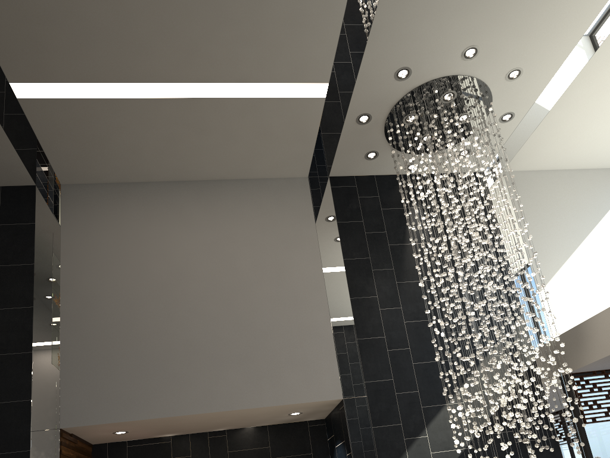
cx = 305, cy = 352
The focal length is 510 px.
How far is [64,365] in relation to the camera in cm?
586

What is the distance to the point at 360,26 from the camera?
195 inches

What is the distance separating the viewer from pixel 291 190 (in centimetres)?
698

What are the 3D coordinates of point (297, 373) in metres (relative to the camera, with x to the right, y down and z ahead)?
(-0.09, 0.25, 6.20)

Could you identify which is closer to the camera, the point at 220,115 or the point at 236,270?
the point at 220,115

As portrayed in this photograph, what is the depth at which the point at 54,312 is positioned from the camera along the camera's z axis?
603 cm

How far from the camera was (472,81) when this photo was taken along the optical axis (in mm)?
5803

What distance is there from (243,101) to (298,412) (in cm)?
371

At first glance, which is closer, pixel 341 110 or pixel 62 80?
pixel 62 80

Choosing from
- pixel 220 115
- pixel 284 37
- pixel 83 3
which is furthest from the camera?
pixel 220 115

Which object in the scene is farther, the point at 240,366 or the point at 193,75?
the point at 240,366

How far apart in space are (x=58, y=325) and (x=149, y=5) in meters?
3.46

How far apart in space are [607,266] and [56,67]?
7.26m

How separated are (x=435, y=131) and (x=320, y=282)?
88.2 inches

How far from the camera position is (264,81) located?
17.8 ft

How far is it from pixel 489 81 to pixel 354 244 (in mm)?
2403

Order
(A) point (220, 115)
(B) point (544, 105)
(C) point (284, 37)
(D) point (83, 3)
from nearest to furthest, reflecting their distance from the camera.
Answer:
(D) point (83, 3)
(C) point (284, 37)
(A) point (220, 115)
(B) point (544, 105)

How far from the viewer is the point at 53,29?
4565 millimetres

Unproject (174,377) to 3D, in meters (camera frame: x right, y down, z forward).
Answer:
(-1.52, 0.29, 5.98)

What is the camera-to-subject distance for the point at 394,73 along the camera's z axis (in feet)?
18.2

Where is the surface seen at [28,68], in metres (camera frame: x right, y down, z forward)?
(-2.64, -2.71, 4.91)

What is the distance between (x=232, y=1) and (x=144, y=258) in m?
3.00

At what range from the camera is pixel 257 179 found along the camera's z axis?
274 inches
